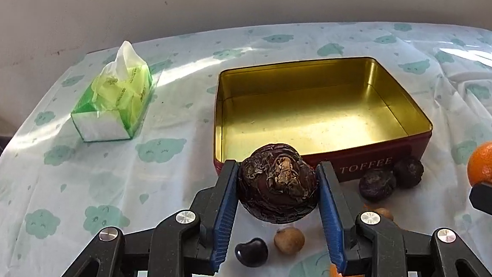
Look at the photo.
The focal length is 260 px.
* **gripper opening for the dark wrinkled fruit seen at [276, 184]:** 3 cm.
* **nearest to cam (the dark wrinkled fruit seen at [276, 184]|the green tissue pack):** The dark wrinkled fruit.
